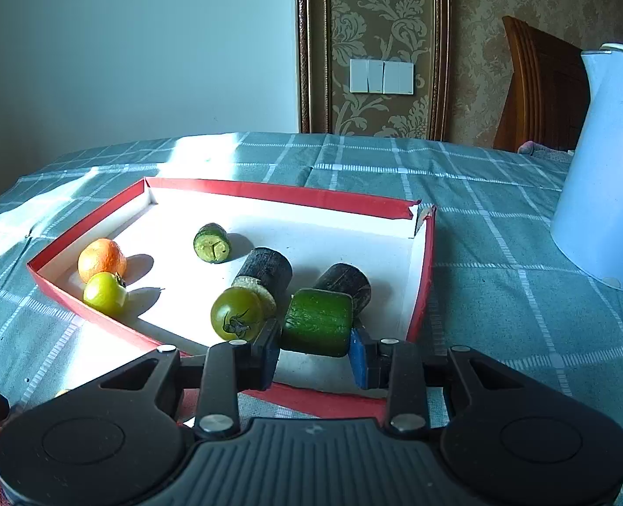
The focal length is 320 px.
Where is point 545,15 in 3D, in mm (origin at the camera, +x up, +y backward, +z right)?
(807, -670, 802)

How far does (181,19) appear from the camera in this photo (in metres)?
0.630

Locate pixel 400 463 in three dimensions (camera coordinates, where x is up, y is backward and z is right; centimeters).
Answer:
(-3.6, -4.5, 1.5)

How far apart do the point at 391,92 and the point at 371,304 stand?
2.353ft

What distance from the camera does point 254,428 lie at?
5.5 cm

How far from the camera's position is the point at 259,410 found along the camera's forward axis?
160mm

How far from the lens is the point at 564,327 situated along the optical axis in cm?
19.2

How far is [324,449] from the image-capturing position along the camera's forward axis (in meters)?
0.050

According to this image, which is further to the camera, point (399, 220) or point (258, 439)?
point (399, 220)

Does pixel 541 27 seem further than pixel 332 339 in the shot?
Yes

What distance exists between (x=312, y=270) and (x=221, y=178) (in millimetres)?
240

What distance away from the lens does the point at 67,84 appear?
0.668 metres

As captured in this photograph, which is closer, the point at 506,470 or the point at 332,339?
the point at 506,470

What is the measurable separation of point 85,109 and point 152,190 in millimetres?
695

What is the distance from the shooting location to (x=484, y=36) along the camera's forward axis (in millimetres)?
721

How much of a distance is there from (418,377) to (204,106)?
2.875 ft

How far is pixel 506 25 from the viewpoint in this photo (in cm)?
68.2

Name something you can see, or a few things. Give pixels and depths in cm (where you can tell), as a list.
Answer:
- red tray [423, 272]: 20.7 cm
- green tomato [238, 314]: 18.0 cm
- yellow-green tomato [105, 293]: 19.5 cm
- pale blue kettle [614, 168]
